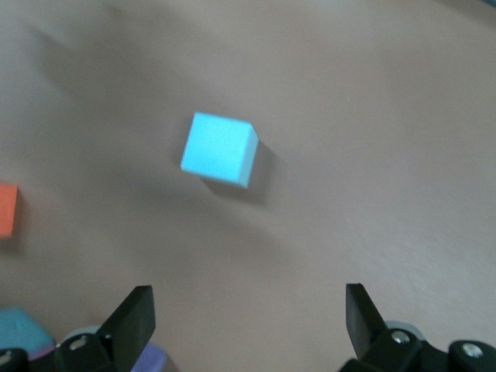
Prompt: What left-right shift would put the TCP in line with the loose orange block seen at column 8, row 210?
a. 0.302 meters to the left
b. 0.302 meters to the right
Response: a.

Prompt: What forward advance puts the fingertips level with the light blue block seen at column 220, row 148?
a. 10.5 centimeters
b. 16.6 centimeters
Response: b.

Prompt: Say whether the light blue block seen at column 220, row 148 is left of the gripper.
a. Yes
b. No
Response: a.

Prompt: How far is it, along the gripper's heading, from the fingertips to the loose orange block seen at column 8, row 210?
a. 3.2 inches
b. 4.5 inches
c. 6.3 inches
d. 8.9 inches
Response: d.

